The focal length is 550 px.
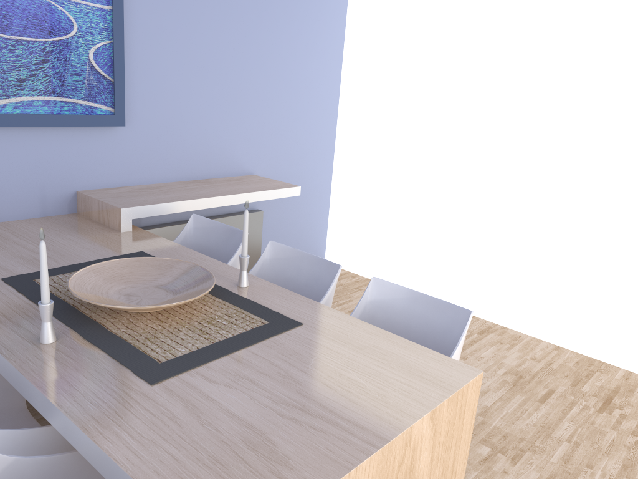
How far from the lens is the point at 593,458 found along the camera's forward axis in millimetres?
2480

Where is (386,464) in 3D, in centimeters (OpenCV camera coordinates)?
(16, 54, 132)

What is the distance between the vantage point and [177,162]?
11.3 feet

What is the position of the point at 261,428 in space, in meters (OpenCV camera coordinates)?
(-0.14, 0.45, 1.32)

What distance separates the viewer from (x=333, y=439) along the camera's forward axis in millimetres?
1298

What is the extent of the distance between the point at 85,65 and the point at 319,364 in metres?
2.09

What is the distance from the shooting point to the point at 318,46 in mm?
4131

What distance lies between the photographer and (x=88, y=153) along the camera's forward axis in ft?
9.85

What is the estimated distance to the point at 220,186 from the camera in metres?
3.46

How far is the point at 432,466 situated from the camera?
1.55 meters

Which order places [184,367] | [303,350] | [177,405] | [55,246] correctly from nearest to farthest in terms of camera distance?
1. [177,405]
2. [184,367]
3. [303,350]
4. [55,246]

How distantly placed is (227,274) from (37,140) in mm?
1313

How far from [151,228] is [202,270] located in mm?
1363

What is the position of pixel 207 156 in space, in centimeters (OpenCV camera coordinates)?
(-73, -54, 361)

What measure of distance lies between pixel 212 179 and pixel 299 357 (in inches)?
87.6

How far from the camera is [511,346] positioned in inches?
139

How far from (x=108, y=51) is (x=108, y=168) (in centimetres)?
63

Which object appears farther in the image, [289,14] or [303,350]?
[289,14]

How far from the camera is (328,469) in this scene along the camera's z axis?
3.92 ft

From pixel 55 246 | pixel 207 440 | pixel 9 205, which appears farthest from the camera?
pixel 9 205

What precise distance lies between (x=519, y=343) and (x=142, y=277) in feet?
8.26

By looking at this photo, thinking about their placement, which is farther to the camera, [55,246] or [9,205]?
[9,205]

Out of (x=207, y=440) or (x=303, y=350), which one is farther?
(x=303, y=350)
